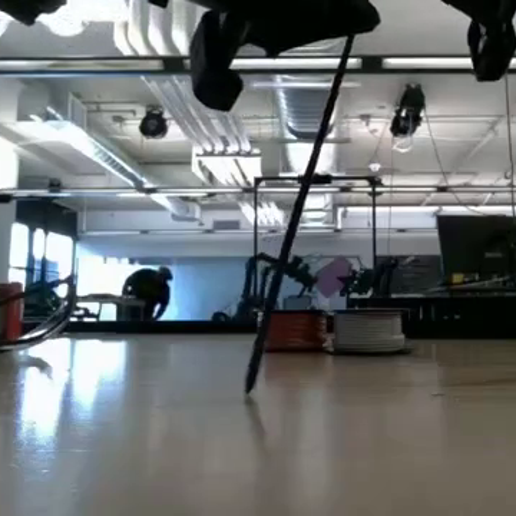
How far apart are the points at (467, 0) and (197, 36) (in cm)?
20.3
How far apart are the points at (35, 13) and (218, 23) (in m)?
0.104
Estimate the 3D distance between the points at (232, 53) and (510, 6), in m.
0.224
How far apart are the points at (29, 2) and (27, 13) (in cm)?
0.9
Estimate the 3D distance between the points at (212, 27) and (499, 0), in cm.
22.1
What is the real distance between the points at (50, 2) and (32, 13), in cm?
1.5
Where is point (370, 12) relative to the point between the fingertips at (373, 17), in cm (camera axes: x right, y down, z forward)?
-0.3, 0.3, -1.4
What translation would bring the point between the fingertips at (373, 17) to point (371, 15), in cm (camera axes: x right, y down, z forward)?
-0.2, 0.5, -1.4
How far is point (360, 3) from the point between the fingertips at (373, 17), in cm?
2.5
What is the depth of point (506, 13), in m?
0.378
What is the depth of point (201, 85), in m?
0.315
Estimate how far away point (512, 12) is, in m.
0.369
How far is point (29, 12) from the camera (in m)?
0.264
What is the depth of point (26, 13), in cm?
26.6
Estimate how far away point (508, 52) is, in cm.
38.9
